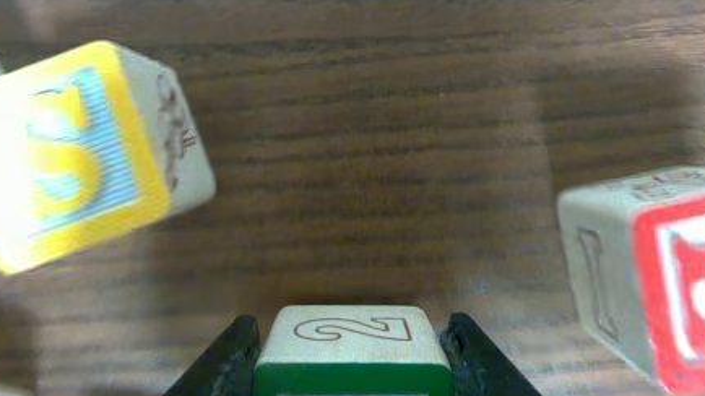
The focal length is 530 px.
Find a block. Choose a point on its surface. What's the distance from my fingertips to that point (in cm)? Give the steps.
Where the fingertips would meet: pixel (338, 346), depth ≈ 9.5 cm
Block: pixel (351, 377), depth ≈ 7.8 cm
Forward = object depth − fingertip depth = 7.8 − 9.5 = -1.7 cm
Right of the fingertips ≈ 0.2 cm
Down from the fingertips ≈ -0.1 cm
Distance = √(forward² + right² + down²) = √((-1.7)² + 0.2² + (-0.1)²) = 1.7 cm
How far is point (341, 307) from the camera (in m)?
0.10
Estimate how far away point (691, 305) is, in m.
0.08
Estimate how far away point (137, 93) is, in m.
0.09
